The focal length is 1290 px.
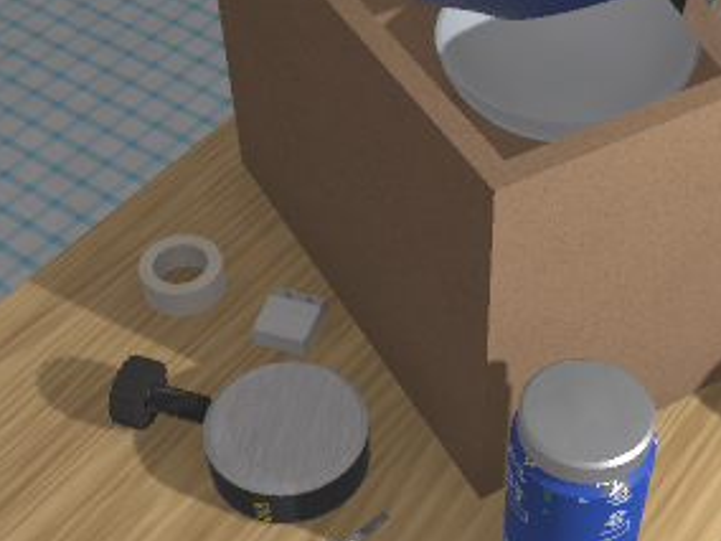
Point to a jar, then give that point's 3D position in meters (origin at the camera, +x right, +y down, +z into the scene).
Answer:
(575, 491), at (0.088, 0.091, 0.528)

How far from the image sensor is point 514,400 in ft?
2.03

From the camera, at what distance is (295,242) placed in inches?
31.58

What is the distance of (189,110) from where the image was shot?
2.04m

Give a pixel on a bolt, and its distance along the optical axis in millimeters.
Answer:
[151, 394], 694 millimeters

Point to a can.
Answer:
[288, 443]

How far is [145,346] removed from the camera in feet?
2.46

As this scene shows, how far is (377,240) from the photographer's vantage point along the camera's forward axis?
663 millimetres

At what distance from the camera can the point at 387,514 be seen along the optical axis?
0.66m

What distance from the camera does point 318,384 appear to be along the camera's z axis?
681 millimetres
